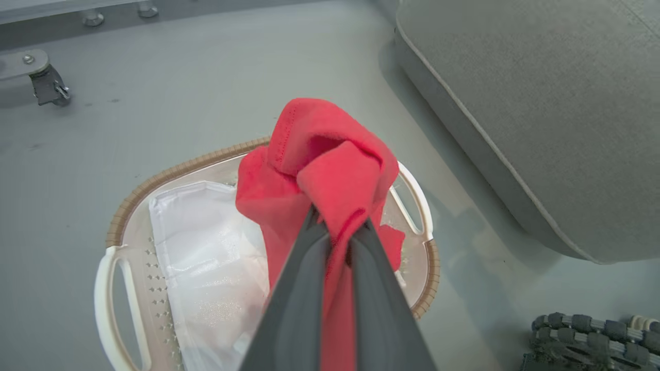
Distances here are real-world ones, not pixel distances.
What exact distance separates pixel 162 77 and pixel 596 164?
0.683 m

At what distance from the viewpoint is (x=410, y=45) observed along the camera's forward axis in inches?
18.40

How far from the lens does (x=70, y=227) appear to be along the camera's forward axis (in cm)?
33.2

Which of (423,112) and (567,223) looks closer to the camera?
(567,223)

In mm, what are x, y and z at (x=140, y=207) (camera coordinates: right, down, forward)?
(-180, 29, 234)

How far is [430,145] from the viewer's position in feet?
1.736

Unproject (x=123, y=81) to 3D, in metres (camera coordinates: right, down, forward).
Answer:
(-0.373, -0.173, 0.438)

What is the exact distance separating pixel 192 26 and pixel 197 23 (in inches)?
0.51

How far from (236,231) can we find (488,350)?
43.0 cm

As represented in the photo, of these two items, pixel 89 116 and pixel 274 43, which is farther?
pixel 274 43

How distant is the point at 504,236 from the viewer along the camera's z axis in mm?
479

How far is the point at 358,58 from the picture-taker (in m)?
0.590

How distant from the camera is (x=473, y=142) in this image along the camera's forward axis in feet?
1.457

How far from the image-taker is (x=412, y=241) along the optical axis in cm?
28.6

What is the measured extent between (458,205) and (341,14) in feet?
1.809

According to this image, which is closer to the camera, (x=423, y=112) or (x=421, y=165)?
(x=421, y=165)

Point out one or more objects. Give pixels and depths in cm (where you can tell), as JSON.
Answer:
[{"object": "white cloth liner", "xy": [201, 247], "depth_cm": 30.0}, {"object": "red garment", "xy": [320, 154]}]

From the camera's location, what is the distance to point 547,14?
287 mm
